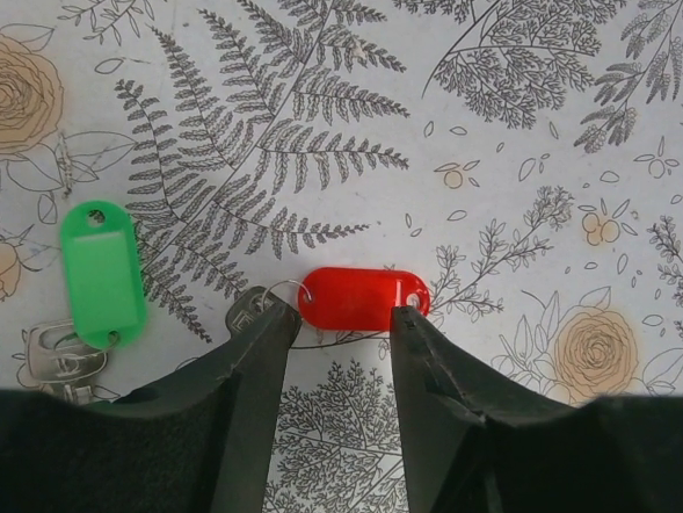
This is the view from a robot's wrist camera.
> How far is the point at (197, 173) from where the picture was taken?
approx. 15.7 cm
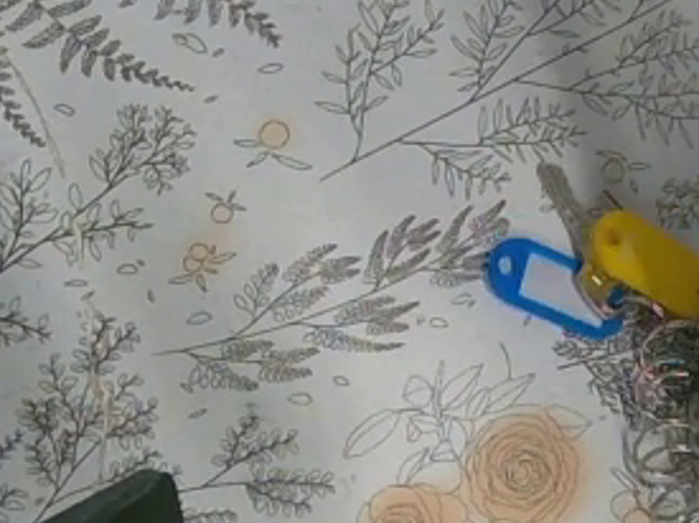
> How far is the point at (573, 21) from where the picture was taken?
approx. 31.6 cm
